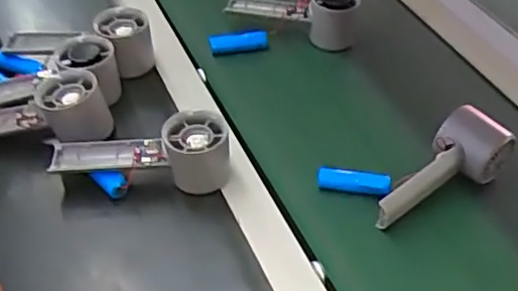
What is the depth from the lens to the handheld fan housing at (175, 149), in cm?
56.2
